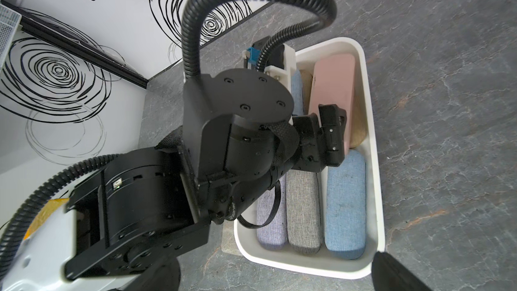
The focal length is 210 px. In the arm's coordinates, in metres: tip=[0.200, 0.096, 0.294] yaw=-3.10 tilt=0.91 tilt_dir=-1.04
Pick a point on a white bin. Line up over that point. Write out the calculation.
White bin: pixel (321, 264)
Going straight down, the gripper lands at: (366, 232)
Offset right in the picture ≈ -0.064 m
Offset up in the picture ≈ -0.042 m
Picture right, in the arm's axes = (cos(yaw), sin(yaw)) = (cos(-3.10), sin(-3.10)) = (-0.999, -0.042)
Picture up, in the arm's axes = (-sin(yaw), cos(yaw)) = (0.042, -0.999)
Move = offset right * picture right + offset up * picture up = -0.064 * (-0.999, -0.042) + (-0.042) * (0.042, -0.999) = (0.062, 0.045) m
Goal = tip + move = (0.200, 0.096) + (0.062, 0.045) = (0.262, 0.141) m
Distance to move = sqrt(0.062^2 + 0.045^2) = 0.077 m
Lined up before moving (within 0.02 m)? 0.077 >= 0.02, so no
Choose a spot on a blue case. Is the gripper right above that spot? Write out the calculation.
Blue case: pixel (345, 214)
Going straight down, the gripper lands at: (366, 232)
Offset right in the picture ≈ -0.025 m
Offset up in the picture ≈ 0.024 m
Picture right, in the arm's axes = (cos(yaw), sin(yaw)) = (cos(-3.10), sin(-3.10)) = (-0.999, -0.042)
Picture up, in the arm's axes = (-sin(yaw), cos(yaw)) = (0.042, -0.999)
Move = offset right * picture right + offset up * picture up = -0.025 * (-0.999, -0.042) + 0.024 * (0.042, -0.999) = (0.026, -0.023) m
Goal = tip + move = (0.200, 0.096) + (0.026, -0.023) = (0.226, 0.073) m
Distance to move = sqrt(0.026^2 + (-0.023)^2) = 0.035 m
Lined up (within 0.02 m)? 0.035 >= 0.02, so no
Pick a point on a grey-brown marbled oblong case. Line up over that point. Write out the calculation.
Grey-brown marbled oblong case: pixel (302, 200)
Going straight down, the gripper lands at: (366, 232)
Offset right in the picture ≈ -0.093 m
Offset up in the picture ≈ 0.045 m
Picture right, in the arm's axes = (cos(yaw), sin(yaw)) = (cos(-3.10), sin(-3.10)) = (-0.999, -0.042)
Picture up, in the arm's axes = (-sin(yaw), cos(yaw)) = (0.042, -0.999)
Move = offset right * picture right + offset up * picture up = -0.093 * (-0.999, -0.042) + 0.045 * (0.042, -0.999) = (0.095, -0.041) m
Goal = tip + move = (0.200, 0.096) + (0.095, -0.041) = (0.295, 0.055) m
Distance to move = sqrt(0.095^2 + (-0.041)^2) = 0.103 m
Lined up before moving (within 0.02 m)? 0.103 >= 0.02, so no
